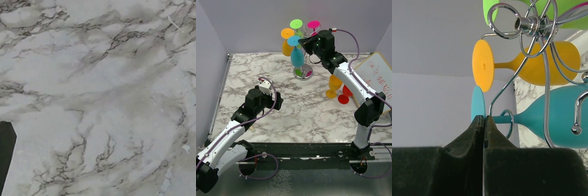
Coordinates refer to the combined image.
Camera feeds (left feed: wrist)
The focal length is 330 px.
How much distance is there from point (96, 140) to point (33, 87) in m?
0.081

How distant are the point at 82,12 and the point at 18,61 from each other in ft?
0.275

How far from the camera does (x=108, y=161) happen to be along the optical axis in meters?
0.315

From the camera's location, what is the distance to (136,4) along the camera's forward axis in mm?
358

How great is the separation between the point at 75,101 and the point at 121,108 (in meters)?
0.046

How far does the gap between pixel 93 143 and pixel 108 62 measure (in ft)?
0.275

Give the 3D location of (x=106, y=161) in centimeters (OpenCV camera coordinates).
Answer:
(0.9, 6.0, 31.5)

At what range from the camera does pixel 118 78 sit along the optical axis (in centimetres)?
33.6

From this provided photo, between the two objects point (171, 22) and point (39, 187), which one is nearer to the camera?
point (39, 187)

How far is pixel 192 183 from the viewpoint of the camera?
0.315 metres

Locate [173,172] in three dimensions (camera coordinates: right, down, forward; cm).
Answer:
(7.4, 7.2, 31.7)

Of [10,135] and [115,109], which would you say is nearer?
[10,135]

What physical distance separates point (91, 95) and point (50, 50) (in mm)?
62

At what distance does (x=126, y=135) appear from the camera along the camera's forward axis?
322 mm

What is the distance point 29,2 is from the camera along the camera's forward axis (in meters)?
0.350

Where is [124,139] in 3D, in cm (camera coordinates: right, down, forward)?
(2.6, 4.0, 32.1)

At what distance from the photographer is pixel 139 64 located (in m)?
0.341

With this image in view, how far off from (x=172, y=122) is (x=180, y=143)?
0.022 metres

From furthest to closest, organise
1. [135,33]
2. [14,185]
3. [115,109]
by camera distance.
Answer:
[135,33]
[115,109]
[14,185]

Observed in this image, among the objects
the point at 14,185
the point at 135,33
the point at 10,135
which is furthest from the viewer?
the point at 135,33

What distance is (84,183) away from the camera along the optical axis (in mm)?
309

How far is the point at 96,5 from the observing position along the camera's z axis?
13.96 inches

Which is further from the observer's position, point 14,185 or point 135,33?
point 135,33
